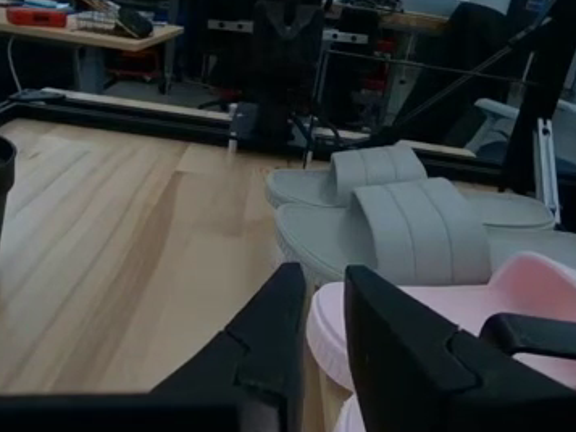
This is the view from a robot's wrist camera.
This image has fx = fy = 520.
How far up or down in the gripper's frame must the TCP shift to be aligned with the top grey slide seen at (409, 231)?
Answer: Move 0.080 metres down.
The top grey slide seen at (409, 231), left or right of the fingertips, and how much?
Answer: Looks like 0.075 metres to the right.
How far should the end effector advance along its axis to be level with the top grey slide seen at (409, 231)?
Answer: I'd say 0.223 metres.
